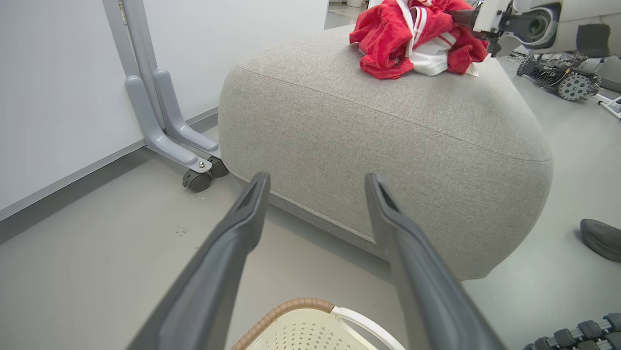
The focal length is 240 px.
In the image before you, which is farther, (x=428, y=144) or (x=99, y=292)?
(x=99, y=292)

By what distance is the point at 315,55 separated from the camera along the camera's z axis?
41.6cm

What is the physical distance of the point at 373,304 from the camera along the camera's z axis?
483 millimetres

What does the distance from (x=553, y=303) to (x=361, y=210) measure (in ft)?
1.728

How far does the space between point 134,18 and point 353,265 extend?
0.735 metres

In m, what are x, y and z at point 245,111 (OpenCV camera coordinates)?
(-0.117, -0.132, 0.419)

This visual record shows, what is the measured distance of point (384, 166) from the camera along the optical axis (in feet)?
1.152

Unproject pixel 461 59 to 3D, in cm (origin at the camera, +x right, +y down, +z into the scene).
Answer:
(23.8, -20.1, 36.9)

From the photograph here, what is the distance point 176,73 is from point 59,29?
0.259 meters

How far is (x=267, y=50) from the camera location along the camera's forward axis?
442 mm

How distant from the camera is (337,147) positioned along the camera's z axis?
1.213 ft

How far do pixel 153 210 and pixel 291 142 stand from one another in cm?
41.1

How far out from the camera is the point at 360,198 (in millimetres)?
395

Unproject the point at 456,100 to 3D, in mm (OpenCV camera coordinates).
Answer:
(214, -126, 345)

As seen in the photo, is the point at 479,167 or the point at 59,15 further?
the point at 59,15

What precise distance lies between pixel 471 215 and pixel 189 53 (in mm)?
768

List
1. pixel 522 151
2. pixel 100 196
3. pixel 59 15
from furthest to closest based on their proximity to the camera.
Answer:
pixel 100 196 → pixel 59 15 → pixel 522 151

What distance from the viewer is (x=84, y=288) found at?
1.382 ft

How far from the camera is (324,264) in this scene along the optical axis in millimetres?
534

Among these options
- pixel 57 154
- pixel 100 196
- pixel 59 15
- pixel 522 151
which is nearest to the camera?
pixel 522 151

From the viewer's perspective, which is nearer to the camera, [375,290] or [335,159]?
[335,159]

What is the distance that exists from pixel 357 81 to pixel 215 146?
17.83 inches

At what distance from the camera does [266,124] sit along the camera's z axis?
40.7 cm
